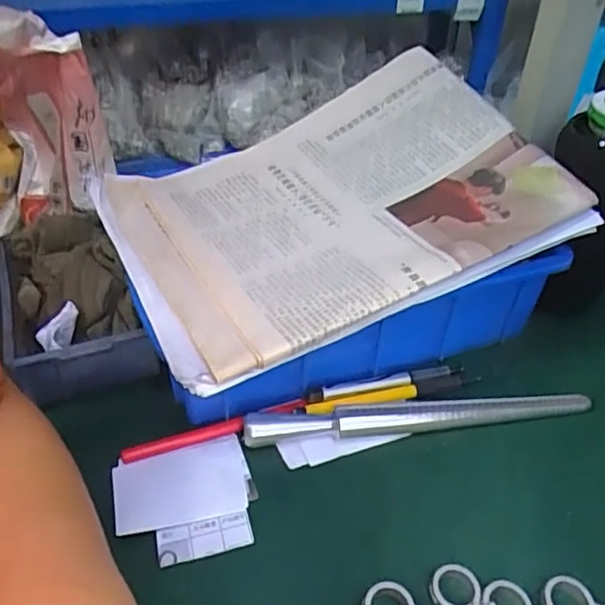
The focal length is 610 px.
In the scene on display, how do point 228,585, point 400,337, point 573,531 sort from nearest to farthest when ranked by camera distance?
point 228,585, point 573,531, point 400,337

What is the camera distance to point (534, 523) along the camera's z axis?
0.37m

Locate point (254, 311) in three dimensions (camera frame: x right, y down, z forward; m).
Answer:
(-0.028, 0.005, 0.351)

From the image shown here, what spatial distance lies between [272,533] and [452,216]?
0.759 feet

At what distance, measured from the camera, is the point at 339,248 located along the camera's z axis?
1.309 feet

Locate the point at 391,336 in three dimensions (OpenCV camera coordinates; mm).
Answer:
(62, 24, 420)

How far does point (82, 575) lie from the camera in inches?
9.76

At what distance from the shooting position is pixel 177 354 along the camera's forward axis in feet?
1.10

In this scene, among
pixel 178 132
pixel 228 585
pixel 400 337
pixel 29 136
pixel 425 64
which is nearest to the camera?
pixel 228 585

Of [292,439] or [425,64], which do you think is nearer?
[292,439]

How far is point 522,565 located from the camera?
0.35 metres

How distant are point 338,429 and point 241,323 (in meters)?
0.11

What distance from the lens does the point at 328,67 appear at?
2.53 m

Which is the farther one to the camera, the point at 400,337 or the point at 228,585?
the point at 400,337

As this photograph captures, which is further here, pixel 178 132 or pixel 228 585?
pixel 178 132

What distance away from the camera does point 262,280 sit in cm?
37.4

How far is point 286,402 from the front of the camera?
418mm

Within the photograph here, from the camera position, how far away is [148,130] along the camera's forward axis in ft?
8.26

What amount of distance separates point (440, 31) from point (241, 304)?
192.2 cm

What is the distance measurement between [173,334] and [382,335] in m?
0.14

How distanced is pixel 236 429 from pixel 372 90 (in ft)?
0.92

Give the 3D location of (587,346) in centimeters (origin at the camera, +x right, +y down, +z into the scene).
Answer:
(21.7, 3.4, 46.6)

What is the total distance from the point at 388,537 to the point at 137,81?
8.303 ft
